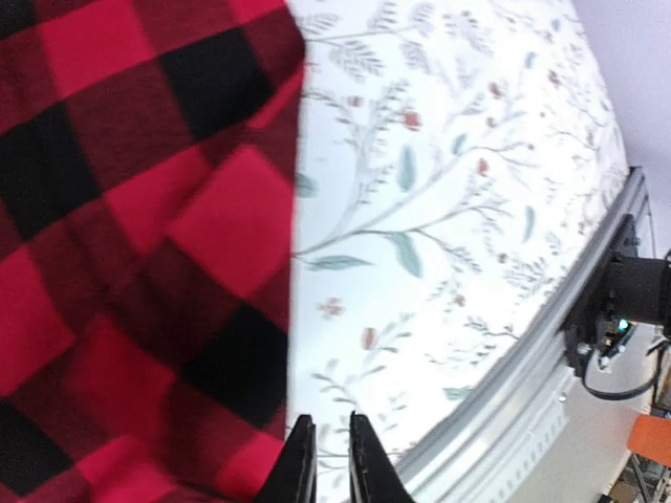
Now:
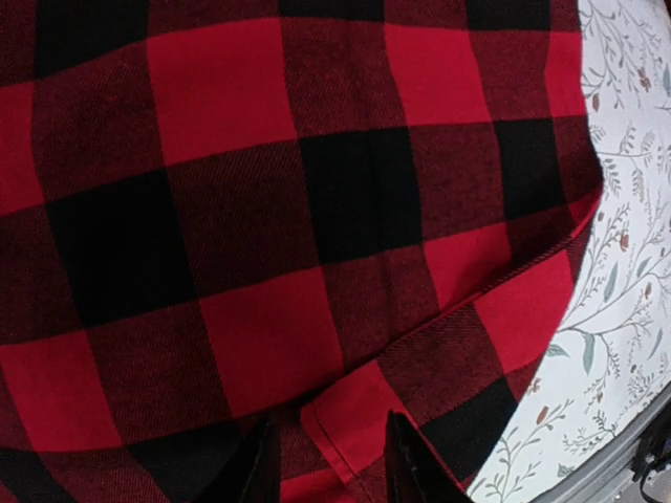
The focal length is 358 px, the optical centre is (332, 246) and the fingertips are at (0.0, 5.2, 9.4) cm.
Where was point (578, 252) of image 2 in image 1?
[279, 141]
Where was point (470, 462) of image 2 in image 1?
[264, 410]
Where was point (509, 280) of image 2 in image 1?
[199, 197]
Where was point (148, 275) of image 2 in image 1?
out of view
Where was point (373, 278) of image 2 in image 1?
[64, 240]
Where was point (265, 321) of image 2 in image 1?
out of view
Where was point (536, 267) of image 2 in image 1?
[224, 174]
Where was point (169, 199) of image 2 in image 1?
out of view
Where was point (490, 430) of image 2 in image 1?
[261, 366]
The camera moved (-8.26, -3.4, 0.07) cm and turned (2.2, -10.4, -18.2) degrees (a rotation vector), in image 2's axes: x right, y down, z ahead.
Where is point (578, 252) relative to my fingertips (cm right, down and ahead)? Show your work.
In image 1: (279, 141)
Lens distortion: too large to triangulate
Estimated depth ≈ 12.1 cm
Right of the camera ≈ 9.9 cm
Down from the camera ≈ 0.2 cm
From the fingertips = (right, down, depth) - fingertips = (9.9, 0.2, 12.1) - (0.0, 5.2, 9.4) = (9.9, -5.0, 2.7) cm
Would closing now pinch that exact spot? no
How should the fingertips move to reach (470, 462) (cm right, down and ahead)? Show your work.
In image 1: (264, 410)
Lens distortion: too large to triangulate
Estimated depth ≈ 12.7 cm
Right of the camera ≈ 5.9 cm
Down from the camera ≈ 9.3 cm
From the fingertips = (right, down, depth) - fingertips = (5.9, 9.3, 12.7) - (0.0, 5.2, 9.4) = (5.9, 4.1, 3.3) cm
Would closing now pinch that exact spot? no
